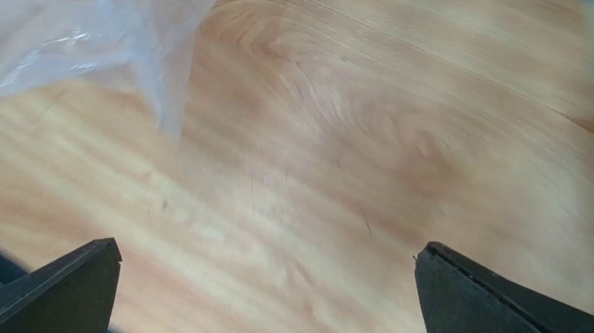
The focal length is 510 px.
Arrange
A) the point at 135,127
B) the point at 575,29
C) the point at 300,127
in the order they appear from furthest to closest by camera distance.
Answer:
1. the point at 135,127
2. the point at 300,127
3. the point at 575,29

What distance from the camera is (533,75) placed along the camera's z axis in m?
0.212

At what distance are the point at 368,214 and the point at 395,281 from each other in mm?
33

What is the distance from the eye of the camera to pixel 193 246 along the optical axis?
261 mm

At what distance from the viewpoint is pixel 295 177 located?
0.243m

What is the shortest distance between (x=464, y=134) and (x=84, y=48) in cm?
19.6

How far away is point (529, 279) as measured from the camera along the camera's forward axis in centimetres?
21.7

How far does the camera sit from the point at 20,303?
0.307 ft

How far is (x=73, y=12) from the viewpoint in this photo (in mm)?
270

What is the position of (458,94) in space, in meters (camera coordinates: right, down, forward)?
(0.067, -0.030, 0.220)

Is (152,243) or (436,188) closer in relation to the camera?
(436,188)

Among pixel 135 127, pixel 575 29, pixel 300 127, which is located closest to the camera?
pixel 575 29

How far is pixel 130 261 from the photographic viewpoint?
27.3cm

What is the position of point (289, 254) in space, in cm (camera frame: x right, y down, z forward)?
(-0.4, 4.3, 24.7)

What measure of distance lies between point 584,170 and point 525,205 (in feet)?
0.083

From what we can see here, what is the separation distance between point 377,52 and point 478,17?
0.042 m

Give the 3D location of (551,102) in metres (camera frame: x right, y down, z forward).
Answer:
(0.100, -0.025, 0.211)

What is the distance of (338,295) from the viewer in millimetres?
241

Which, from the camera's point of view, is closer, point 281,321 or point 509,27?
point 509,27

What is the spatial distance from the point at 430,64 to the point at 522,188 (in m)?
0.064

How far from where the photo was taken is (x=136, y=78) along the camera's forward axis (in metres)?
0.263

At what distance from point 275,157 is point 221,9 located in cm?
7.5

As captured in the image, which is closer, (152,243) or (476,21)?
(476,21)
